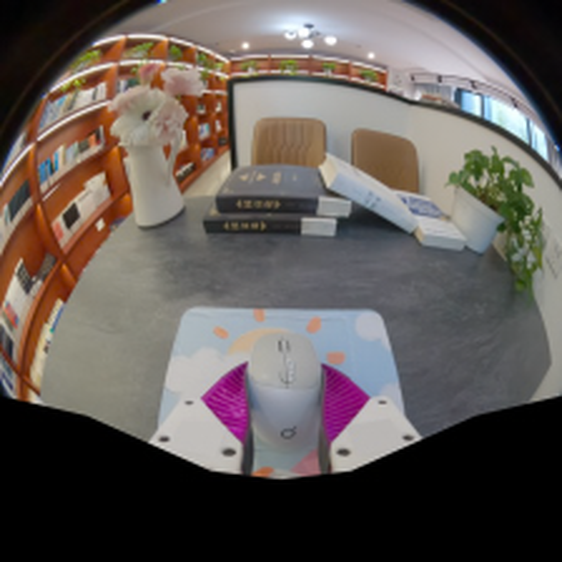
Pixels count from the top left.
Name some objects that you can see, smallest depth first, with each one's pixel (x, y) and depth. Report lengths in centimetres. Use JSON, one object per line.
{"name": "light blue mouse pad", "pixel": [209, 342], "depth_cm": 23.4}
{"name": "pink flower", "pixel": [169, 119], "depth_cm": 25.7}
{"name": "white book", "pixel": [339, 176], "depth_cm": 32.9}
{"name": "white book", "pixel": [430, 232], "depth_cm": 35.8}
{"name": "black hardcover book", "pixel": [249, 189], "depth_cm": 36.5}
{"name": "black hardcover book", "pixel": [277, 224], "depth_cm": 36.8}
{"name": "white vase", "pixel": [154, 189], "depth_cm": 37.0}
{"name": "brown chair", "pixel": [387, 159], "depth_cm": 84.5}
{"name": "brown chair", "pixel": [292, 141], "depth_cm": 103.2}

